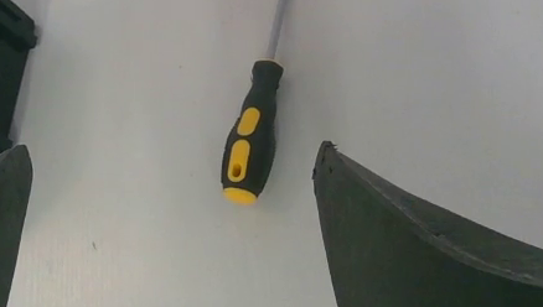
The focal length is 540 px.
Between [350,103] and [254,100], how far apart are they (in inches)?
1.95

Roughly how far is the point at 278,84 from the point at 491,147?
10.9 centimetres

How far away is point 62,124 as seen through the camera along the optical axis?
0.34 meters

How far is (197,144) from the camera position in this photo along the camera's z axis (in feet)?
1.01

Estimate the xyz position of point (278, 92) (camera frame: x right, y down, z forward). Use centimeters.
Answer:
(0.3, -3.4, 30.4)

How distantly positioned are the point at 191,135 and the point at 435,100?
0.13m

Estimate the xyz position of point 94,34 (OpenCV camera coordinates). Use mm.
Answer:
(-127, -85, 366)

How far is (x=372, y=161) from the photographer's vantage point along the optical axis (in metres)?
0.28

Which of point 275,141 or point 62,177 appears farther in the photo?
point 62,177

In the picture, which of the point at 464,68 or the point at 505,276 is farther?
the point at 464,68

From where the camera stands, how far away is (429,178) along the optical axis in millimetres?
264

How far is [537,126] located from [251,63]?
0.15 metres

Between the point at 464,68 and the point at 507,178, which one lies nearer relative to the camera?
the point at 507,178

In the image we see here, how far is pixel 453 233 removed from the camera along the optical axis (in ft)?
0.32

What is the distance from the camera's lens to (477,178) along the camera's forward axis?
25.9cm

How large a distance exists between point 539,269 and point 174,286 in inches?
8.85

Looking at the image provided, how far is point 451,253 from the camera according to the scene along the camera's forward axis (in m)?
0.09

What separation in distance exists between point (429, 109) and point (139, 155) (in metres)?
0.16

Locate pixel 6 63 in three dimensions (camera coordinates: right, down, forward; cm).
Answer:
(-18.9, -6.3, 35.5)

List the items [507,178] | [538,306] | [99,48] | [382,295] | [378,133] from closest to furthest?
1. [538,306]
2. [382,295]
3. [507,178]
4. [378,133]
5. [99,48]

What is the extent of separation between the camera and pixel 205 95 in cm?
31.8

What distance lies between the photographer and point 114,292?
0.29 meters

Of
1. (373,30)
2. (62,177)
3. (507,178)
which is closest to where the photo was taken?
(507,178)
